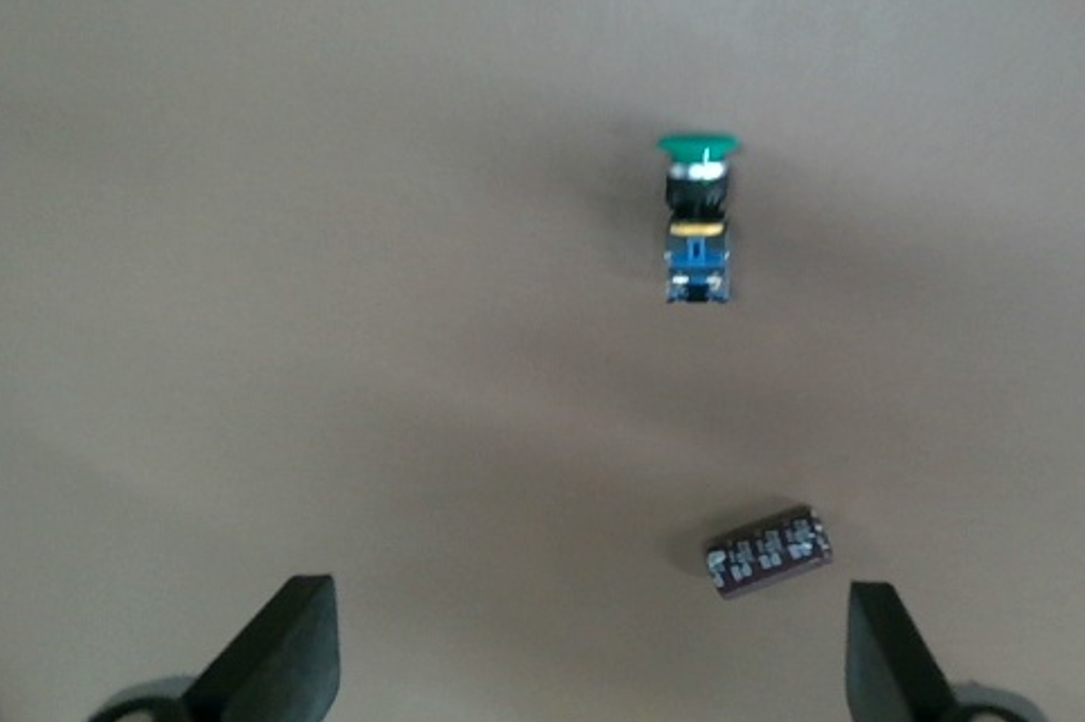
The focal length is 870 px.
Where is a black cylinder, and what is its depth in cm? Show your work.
Location: (766, 549)
Endpoints: (708, 573), (824, 529)
Apparent size = sqrt((824 - 708)^2 + (573 - 529)^2) = 124 px
Real size ≈ 6.5 cm
Distance = focal length * real size / apparent size = 870 * 6.5 / 124 = 45.6 cm
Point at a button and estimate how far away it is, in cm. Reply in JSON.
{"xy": [698, 221], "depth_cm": 41.0}
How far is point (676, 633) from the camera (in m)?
0.500
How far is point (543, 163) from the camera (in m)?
0.442
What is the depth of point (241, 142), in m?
0.453
